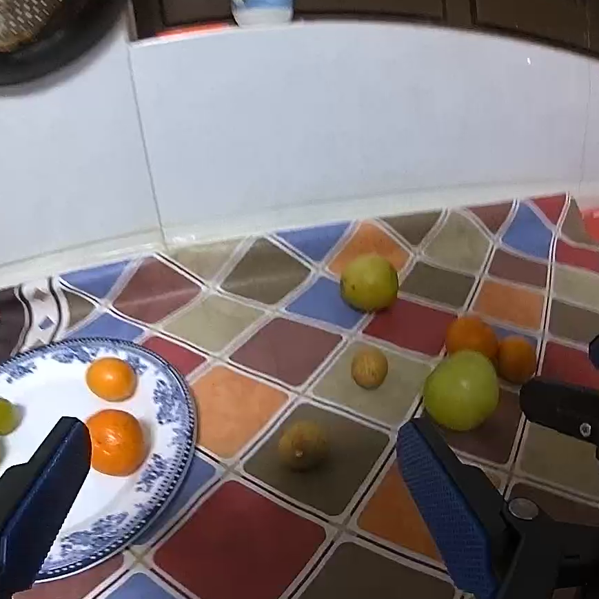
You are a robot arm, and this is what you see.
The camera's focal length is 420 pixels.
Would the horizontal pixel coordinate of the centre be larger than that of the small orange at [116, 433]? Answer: yes
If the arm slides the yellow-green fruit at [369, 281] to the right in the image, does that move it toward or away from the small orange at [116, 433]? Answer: away from
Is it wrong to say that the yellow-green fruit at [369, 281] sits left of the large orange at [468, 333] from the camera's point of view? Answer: no
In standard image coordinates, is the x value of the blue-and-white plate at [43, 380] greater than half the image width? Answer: no
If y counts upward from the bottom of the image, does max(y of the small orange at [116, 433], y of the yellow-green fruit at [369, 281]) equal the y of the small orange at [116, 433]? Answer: no
